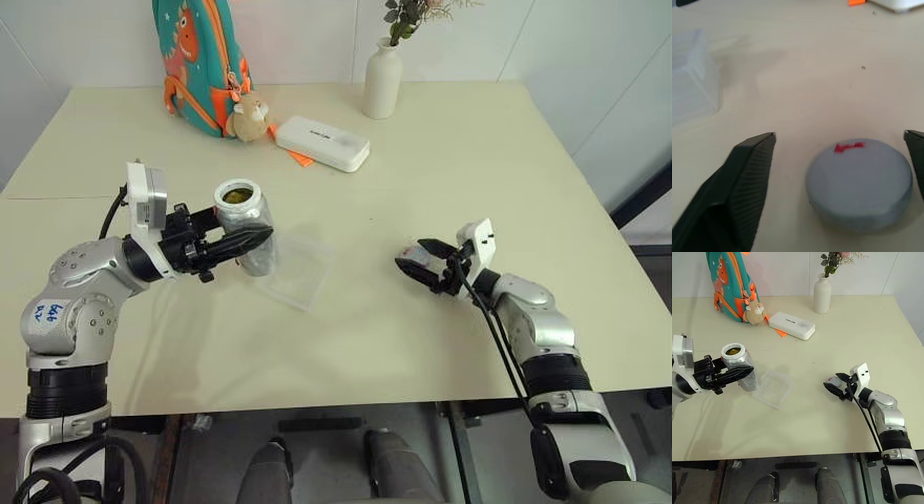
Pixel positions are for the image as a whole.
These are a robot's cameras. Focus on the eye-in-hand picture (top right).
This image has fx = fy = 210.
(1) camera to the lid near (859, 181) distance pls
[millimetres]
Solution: 83 mm
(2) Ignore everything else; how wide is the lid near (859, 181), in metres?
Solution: 0.042 m
